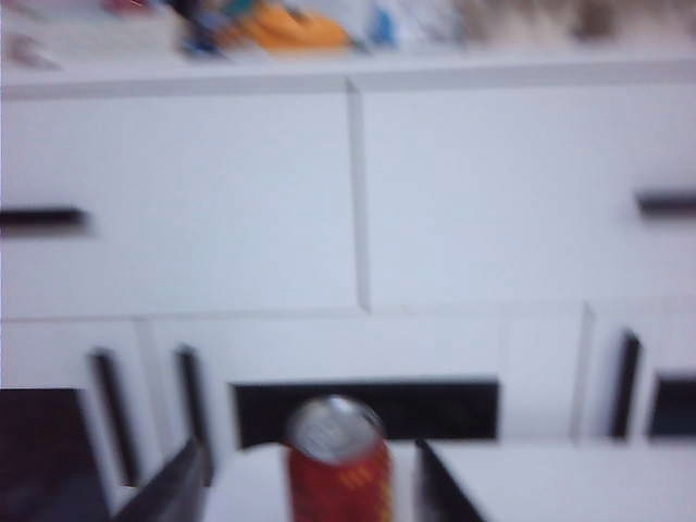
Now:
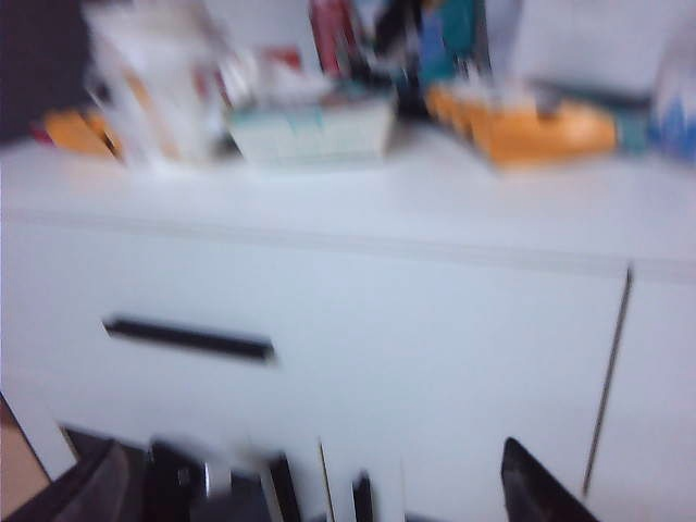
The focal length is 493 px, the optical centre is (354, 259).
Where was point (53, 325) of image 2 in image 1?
out of view
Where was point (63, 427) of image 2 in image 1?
out of view
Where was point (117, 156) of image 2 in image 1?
out of view
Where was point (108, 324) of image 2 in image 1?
out of view
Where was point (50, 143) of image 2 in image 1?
out of view
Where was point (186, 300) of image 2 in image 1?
out of view
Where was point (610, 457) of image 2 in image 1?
[372, 250]
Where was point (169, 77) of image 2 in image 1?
out of view
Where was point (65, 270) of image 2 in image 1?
out of view
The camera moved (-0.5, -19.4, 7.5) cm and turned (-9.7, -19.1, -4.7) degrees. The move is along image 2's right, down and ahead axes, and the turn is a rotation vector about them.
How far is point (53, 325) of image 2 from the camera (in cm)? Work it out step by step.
Same point in image 1: out of view, so can't triangulate
Estimated depth ≈ 45.9 cm
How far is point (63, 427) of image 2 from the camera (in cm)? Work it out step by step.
Same point in image 1: out of view, so can't triangulate
Estimated depth ≈ 55.1 cm
